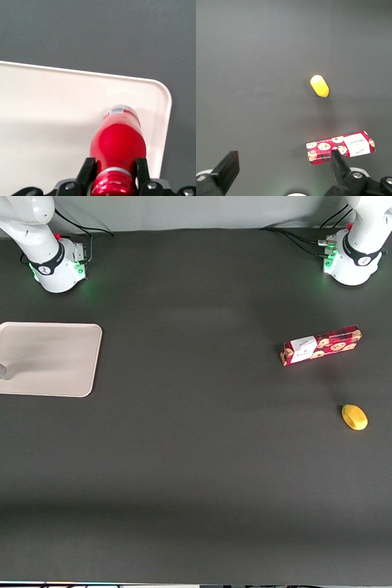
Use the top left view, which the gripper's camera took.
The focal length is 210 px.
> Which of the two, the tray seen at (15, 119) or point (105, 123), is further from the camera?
the tray seen at (15, 119)
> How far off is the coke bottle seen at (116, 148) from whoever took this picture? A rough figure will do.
150 millimetres
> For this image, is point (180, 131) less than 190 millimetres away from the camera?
no
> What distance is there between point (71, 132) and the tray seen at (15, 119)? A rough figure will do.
89 millimetres
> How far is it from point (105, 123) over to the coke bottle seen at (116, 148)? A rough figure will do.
46 millimetres
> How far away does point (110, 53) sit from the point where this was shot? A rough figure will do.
312 millimetres
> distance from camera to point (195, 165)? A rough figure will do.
330 millimetres
